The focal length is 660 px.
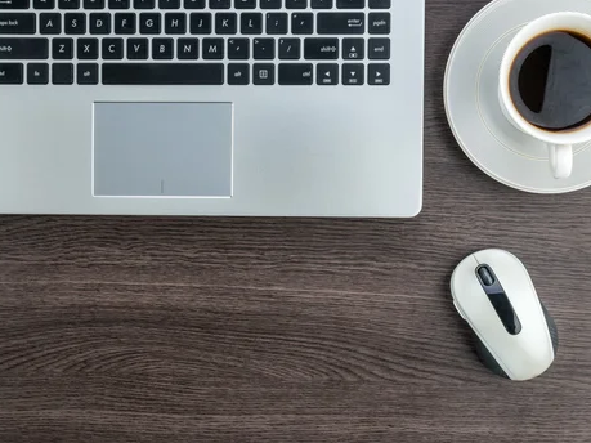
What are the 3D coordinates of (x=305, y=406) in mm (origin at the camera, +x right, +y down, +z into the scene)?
(10, 170, 610)

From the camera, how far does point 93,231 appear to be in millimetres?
608

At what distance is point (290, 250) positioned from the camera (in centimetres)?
60

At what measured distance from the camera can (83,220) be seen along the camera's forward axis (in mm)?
609

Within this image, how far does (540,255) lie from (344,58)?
25cm

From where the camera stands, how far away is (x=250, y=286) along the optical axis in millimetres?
604

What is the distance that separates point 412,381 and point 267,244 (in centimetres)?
18

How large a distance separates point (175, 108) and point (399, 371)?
307 mm

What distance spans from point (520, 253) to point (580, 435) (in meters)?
0.18

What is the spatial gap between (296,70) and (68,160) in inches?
8.2

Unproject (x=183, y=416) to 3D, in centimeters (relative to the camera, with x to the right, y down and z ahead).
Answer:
(-10, 18, 62)

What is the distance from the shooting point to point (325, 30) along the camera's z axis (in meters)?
0.54

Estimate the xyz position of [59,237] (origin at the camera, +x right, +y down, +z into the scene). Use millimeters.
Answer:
(-216, 15, 610)

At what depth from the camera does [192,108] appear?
55 centimetres

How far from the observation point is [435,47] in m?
0.58

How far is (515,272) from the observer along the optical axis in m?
0.57

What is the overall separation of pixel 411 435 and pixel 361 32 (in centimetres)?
36

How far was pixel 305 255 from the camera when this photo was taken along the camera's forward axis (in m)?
0.60
